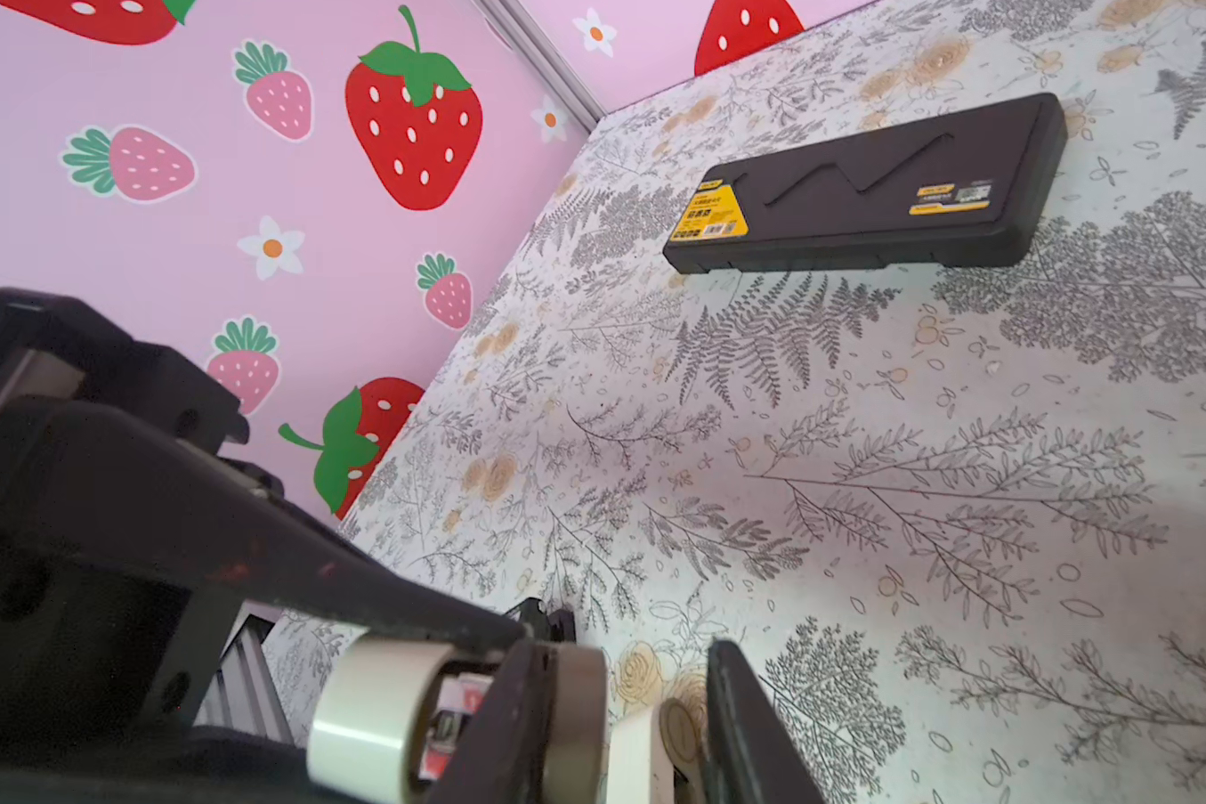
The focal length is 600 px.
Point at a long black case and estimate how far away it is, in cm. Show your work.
Location: (864, 196)
Opposite edges: (667, 259), (1055, 172)
Apparent span = sqrt((1055 - 667)^2 + (259 - 172)^2) = 398 px
True span ≈ 24.4 cm
Distance from the camera = focal length * true span / apparent span = 600 * 24.4 / 398 = 36.8 cm
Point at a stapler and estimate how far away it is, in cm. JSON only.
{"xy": [375, 723], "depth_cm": 8.6}
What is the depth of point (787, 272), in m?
0.395
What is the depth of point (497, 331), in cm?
65.4
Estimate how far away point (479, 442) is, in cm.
53.8
